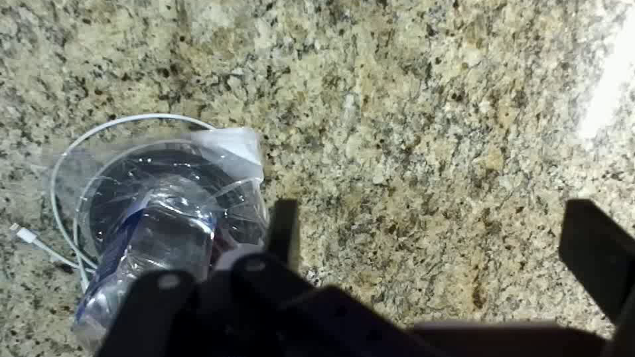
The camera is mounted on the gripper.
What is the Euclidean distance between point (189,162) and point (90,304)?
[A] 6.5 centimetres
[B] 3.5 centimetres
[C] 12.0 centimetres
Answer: [C]
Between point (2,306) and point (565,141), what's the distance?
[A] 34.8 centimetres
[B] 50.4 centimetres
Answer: [B]
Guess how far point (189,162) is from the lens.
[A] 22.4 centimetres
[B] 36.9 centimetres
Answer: [B]
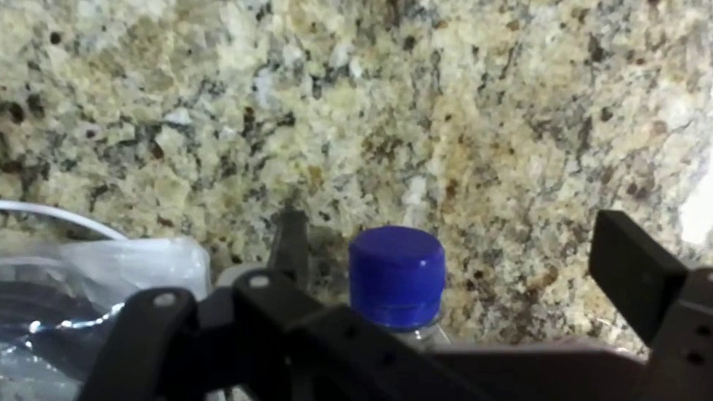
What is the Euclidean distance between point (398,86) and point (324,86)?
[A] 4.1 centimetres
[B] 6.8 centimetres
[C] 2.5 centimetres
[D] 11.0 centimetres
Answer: [C]
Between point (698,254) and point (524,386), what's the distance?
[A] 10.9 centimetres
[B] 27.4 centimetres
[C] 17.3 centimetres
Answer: [C]
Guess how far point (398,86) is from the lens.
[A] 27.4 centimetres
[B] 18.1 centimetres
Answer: [B]
